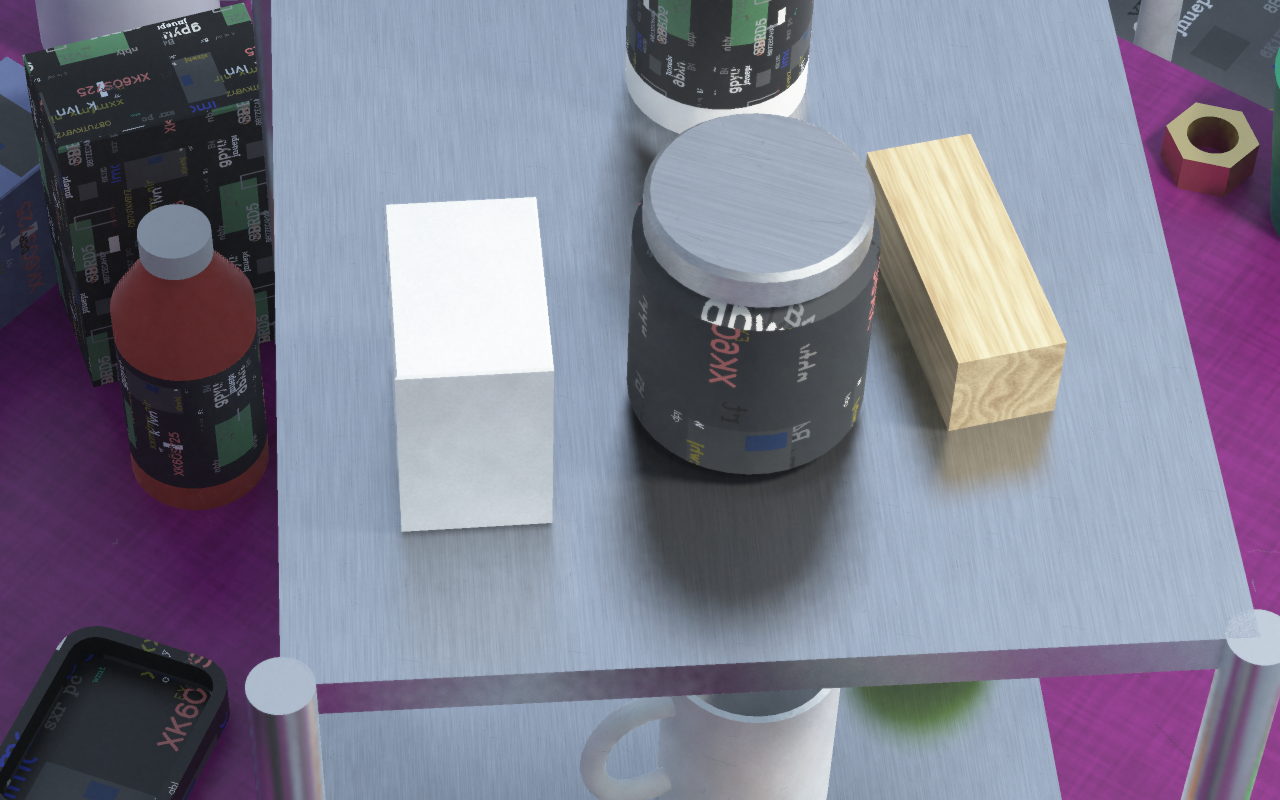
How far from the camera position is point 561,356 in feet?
3.63

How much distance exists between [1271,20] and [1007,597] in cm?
174.7

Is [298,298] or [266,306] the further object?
[266,306]

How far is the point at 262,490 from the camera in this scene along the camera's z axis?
4.876 ft

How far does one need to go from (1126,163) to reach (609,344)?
19.6 cm

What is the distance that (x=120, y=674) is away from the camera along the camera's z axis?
141.8 centimetres

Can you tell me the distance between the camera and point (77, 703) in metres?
1.41

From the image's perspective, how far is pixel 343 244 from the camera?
3.726 ft

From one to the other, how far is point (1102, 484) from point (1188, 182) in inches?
22.05

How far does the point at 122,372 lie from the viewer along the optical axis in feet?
4.69

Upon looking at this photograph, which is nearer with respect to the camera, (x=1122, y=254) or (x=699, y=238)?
(x=699, y=238)

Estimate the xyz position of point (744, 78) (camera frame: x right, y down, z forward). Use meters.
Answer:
(0.035, -0.108, 1.149)

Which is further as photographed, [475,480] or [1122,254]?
[1122,254]

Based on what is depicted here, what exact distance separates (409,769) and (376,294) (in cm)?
31.4

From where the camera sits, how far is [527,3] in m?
1.21

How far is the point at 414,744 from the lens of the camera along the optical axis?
1384 mm

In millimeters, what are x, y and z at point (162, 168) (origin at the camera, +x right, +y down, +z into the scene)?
(-200, -97, 1434)
